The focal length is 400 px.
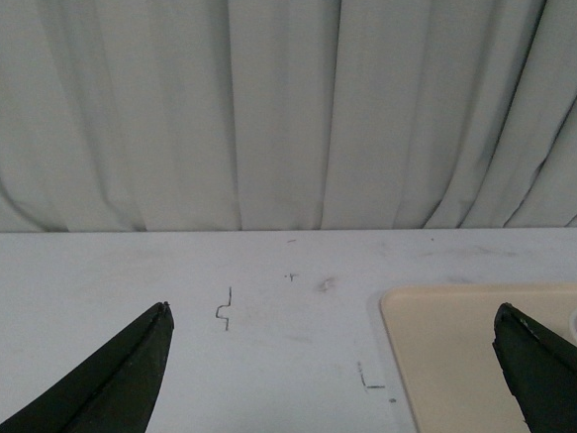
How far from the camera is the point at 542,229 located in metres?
0.62

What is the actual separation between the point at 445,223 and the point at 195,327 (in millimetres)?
405

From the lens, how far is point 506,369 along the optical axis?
0.312 feet

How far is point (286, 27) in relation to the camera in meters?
0.43

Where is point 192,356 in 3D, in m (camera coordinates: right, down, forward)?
(-0.099, 0.144, 0.404)

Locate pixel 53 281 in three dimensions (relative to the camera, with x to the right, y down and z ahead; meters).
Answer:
(-0.302, 0.084, 0.503)

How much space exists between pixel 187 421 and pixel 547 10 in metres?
0.56

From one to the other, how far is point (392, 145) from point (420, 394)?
301 mm

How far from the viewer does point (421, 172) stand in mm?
553

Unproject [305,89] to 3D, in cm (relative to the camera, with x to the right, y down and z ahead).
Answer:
(2.0, -15.1, 47.1)

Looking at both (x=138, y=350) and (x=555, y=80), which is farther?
(x=555, y=80)

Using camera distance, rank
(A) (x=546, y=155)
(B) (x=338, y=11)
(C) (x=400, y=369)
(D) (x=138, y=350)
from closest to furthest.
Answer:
1. (D) (x=138, y=350)
2. (C) (x=400, y=369)
3. (B) (x=338, y=11)
4. (A) (x=546, y=155)

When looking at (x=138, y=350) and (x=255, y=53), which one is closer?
(x=138, y=350)

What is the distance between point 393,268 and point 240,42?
1.116ft

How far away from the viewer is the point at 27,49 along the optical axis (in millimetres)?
436

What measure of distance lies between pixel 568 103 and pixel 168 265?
0.56 meters

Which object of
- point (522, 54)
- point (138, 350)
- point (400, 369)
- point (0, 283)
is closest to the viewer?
point (138, 350)

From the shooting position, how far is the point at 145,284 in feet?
1.64

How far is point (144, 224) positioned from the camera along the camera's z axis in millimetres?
594

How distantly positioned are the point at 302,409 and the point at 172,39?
405mm

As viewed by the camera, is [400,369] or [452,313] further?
[452,313]

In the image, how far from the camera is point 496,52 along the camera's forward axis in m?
0.45

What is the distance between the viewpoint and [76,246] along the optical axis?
1.882 ft
